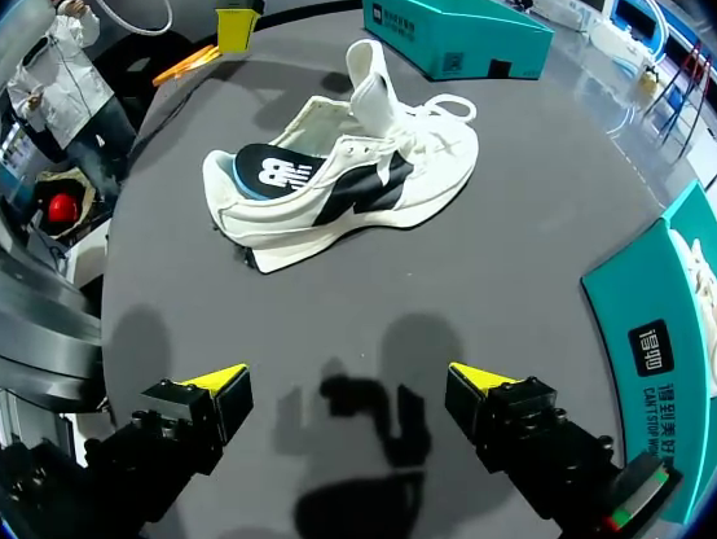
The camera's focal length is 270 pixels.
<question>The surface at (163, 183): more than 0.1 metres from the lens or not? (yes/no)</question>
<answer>Yes</answer>
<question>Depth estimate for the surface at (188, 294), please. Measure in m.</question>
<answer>About 0.269 metres</answer>
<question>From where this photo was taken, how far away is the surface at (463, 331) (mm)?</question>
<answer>About 237 millimetres</answer>
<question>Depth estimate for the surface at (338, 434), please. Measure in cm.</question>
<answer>About 20.9 centimetres</answer>
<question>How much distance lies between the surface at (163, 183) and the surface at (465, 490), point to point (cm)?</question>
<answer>About 56.0 centimetres</answer>
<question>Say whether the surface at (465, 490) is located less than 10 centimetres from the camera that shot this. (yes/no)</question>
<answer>No</answer>
